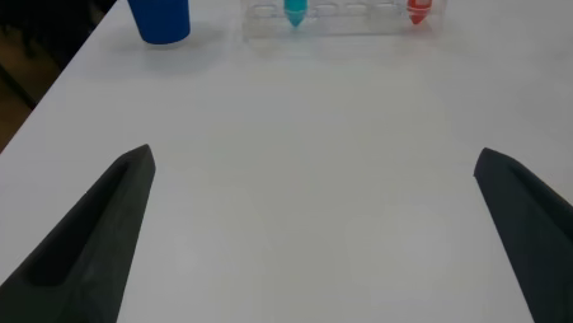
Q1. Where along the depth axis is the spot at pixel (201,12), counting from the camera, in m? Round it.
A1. Close to 0.57 m.

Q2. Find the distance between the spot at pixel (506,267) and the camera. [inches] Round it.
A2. I'd say 10 in.

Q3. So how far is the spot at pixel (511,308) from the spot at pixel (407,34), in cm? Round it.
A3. Best guess: 36 cm.

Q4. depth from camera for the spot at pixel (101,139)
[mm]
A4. It's roughly 362 mm from the lens.

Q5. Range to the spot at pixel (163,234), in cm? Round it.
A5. Looks like 28 cm.

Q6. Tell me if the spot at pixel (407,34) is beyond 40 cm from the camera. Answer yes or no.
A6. yes

